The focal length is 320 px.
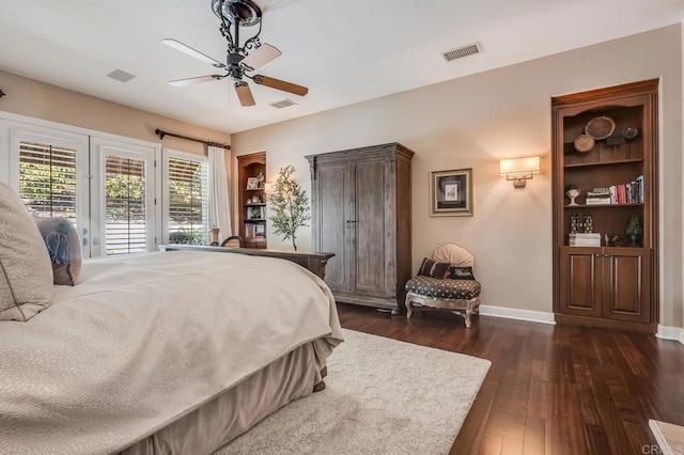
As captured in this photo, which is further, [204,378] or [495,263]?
[495,263]

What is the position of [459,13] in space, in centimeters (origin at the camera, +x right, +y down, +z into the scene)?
(103, -189, 278)

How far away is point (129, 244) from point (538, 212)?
18.2 ft

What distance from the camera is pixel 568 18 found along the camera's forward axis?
289 cm

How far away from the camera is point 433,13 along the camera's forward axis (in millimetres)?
2773

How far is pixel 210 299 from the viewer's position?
4.58 feet

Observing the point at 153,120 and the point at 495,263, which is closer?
the point at 495,263

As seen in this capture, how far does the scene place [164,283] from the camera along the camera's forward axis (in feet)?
4.53

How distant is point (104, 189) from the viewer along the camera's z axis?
447cm

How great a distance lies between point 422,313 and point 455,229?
1.16 m

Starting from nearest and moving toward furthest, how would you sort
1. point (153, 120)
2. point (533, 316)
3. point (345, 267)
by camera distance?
1. point (533, 316)
2. point (345, 267)
3. point (153, 120)

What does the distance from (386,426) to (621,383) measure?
172cm

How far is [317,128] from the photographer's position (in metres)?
5.23

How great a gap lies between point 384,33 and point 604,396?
3383mm

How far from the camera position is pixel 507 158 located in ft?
12.3

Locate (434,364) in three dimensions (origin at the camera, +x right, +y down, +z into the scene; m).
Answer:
(0.72, 1.07, 2.47)

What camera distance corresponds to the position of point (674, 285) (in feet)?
9.91

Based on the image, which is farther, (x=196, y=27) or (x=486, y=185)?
(x=486, y=185)

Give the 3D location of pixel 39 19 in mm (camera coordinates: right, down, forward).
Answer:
(-2699, -1852, 2816)

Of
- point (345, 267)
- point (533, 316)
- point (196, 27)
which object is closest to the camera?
point (196, 27)

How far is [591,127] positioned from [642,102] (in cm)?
45

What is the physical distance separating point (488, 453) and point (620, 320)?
278 cm

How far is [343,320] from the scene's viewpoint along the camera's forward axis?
374 cm
